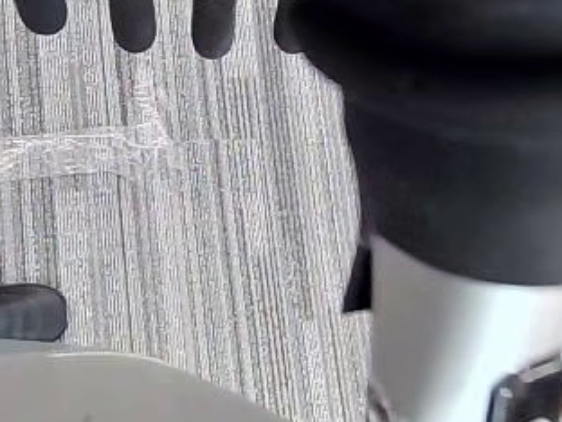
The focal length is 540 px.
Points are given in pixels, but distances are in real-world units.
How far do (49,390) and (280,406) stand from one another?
56.5cm

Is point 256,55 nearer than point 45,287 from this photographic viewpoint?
No

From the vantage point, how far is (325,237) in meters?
0.690

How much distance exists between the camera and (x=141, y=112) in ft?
1.943

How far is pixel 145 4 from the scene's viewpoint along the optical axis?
0.175m

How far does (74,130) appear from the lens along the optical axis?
0.562m

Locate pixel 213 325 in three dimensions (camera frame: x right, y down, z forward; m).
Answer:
(-0.077, 0.126, 0.626)

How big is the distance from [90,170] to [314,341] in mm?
329

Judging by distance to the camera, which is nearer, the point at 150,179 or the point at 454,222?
the point at 454,222

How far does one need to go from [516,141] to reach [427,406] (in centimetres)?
3.7

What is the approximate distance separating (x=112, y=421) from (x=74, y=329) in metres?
0.504

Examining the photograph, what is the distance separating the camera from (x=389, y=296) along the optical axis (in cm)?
7.0

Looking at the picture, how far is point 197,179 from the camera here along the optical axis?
24.39 inches

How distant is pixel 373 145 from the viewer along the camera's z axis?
0.193ft

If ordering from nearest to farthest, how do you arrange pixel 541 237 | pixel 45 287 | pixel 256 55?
pixel 541 237 < pixel 45 287 < pixel 256 55

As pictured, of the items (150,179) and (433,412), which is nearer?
(433,412)

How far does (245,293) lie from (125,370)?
0.514m

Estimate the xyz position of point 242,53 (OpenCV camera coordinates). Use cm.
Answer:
(-4.6, -19.3, 64.8)

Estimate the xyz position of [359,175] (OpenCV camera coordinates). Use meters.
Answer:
(0.009, -0.004, 0.065)

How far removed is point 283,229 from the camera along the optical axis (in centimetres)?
66.6

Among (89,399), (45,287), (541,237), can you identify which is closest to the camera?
(541,237)

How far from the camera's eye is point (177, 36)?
2.005 ft

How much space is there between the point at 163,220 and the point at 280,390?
235 millimetres
